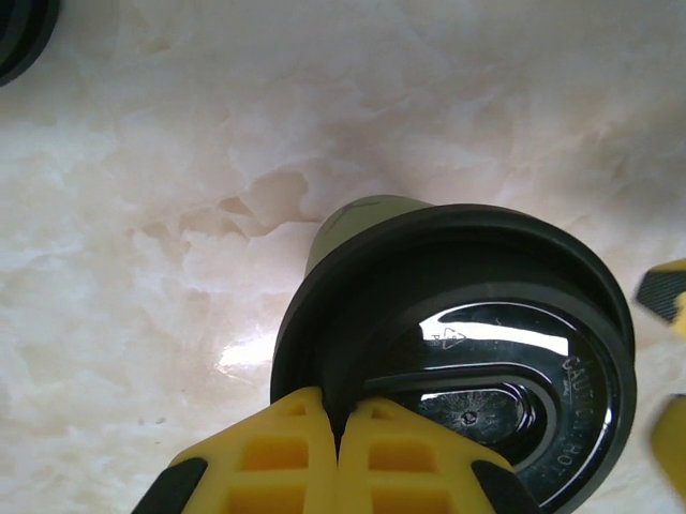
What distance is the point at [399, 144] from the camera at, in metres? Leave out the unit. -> 0.189
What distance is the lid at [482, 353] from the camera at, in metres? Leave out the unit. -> 0.085
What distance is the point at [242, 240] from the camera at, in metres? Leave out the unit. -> 0.195
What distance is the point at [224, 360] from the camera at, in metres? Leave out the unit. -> 0.212
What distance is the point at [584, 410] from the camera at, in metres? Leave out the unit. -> 0.094
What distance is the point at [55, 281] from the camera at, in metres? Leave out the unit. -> 0.191
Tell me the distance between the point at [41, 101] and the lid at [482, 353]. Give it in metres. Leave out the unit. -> 0.191
